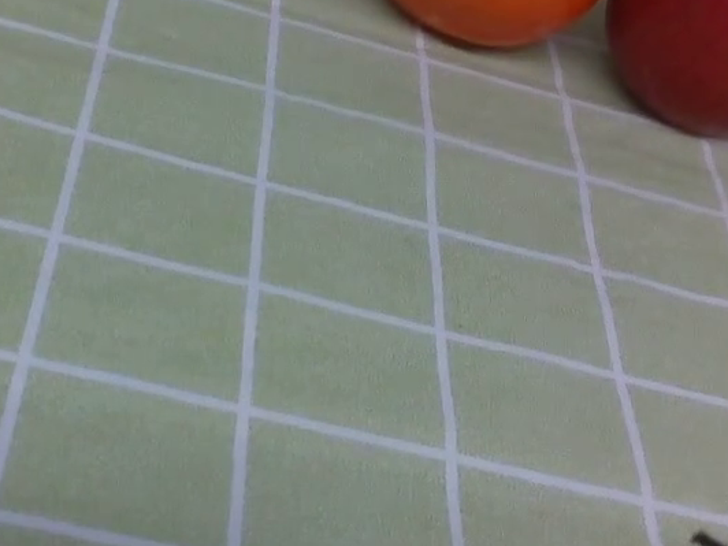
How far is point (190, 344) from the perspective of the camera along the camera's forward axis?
26.6 cm

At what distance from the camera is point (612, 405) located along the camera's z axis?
30.3 centimetres

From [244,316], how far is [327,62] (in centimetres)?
11.3

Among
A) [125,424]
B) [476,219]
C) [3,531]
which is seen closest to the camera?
[3,531]

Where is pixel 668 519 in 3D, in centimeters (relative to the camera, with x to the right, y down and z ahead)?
(6.8, 5.5, 28.2)

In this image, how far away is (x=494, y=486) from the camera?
10.60 inches

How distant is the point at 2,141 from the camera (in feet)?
0.949

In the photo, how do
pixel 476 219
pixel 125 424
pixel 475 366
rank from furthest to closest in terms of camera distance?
pixel 476 219
pixel 475 366
pixel 125 424

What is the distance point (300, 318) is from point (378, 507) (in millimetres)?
52

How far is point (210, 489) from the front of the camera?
24.0 cm

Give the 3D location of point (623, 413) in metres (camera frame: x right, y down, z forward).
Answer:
(0.062, 0.034, 0.302)

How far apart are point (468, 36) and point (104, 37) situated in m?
0.115

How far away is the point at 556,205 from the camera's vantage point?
0.355m

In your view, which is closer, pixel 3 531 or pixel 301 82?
pixel 3 531

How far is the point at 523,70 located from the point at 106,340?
195 millimetres

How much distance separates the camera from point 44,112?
0.992ft

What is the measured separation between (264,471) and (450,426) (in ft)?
0.161

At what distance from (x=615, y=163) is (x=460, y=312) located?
0.099 meters

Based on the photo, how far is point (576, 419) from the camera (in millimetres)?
295

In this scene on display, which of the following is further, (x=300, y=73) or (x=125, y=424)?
(x=300, y=73)

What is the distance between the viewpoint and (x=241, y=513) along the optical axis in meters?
0.238

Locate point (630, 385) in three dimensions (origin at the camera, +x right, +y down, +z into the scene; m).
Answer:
(0.065, 0.028, 0.310)

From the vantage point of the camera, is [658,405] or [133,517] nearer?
[133,517]
